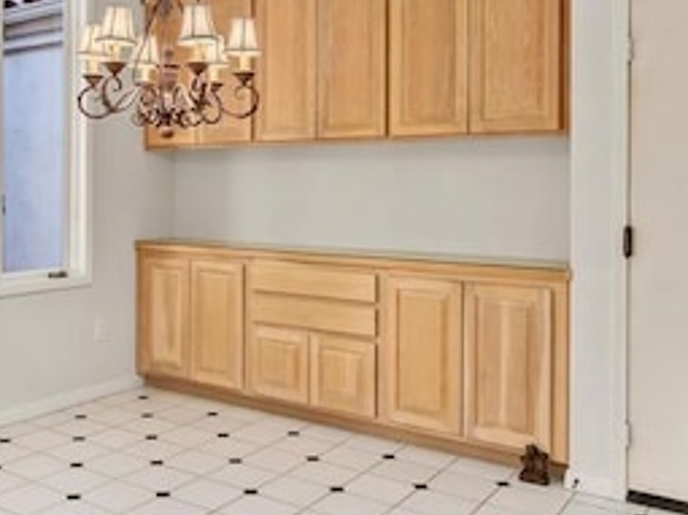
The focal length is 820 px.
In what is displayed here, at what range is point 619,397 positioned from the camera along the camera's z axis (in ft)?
12.6

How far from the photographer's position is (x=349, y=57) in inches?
175

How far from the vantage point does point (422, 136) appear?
4299mm

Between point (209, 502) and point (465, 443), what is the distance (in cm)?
135

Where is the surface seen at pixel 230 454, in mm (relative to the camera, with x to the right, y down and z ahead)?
(-574, 953, 4068)

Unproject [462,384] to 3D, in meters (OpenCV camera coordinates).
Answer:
(0.52, 0.58, 4.14)

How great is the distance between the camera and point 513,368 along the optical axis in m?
4.02

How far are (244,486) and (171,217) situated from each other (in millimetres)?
2296

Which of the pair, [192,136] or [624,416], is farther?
[192,136]

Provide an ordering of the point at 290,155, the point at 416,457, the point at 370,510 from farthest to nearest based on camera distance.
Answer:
1. the point at 290,155
2. the point at 416,457
3. the point at 370,510

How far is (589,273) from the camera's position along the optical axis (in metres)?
3.86

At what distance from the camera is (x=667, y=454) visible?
12.4 feet

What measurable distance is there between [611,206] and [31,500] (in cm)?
274

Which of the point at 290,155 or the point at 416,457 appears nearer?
the point at 416,457

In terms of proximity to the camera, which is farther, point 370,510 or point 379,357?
point 379,357

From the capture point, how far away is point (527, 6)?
395 centimetres

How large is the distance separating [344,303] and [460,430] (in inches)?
32.6

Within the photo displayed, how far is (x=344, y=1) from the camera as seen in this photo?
443 cm

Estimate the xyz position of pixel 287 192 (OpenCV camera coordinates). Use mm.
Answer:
(-369, -403, 5058)

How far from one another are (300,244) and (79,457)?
185 centimetres

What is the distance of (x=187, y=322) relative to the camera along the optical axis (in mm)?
4939

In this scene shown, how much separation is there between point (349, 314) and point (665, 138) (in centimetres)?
168

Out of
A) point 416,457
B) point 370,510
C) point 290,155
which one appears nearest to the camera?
point 370,510
